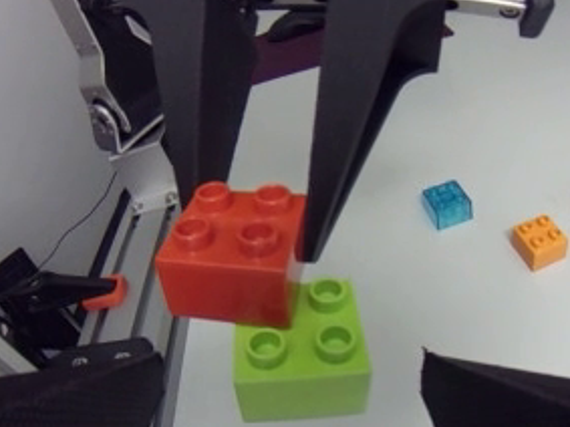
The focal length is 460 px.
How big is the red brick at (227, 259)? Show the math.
True size ≈ 3.5 cm
Edges: (220, 322), (235, 190)
Apparent size = √((235 − 220)² + (322 − 190)²) = 133 px
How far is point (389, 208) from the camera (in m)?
0.390
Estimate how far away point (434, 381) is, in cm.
11.0
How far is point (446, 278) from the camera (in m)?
0.321
